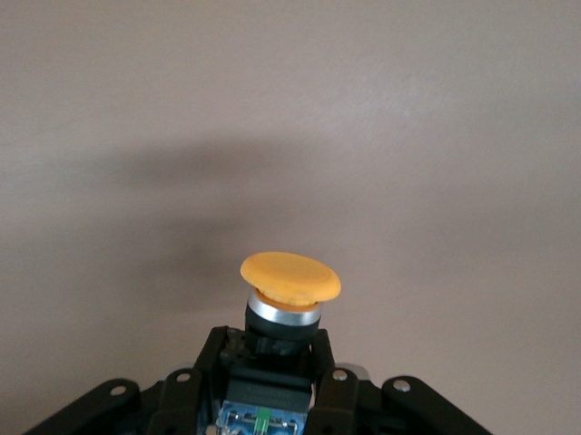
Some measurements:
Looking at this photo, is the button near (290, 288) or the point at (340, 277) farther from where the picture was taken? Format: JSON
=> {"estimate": "point at (340, 277)"}
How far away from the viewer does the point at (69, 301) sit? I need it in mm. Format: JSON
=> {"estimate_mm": 304}
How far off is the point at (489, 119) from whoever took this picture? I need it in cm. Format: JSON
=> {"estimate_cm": 27.5}
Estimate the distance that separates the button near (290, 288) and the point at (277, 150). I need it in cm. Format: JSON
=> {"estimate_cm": 16.9}
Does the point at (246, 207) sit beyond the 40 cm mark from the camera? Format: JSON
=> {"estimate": false}
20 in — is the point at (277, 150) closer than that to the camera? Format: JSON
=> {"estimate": true}
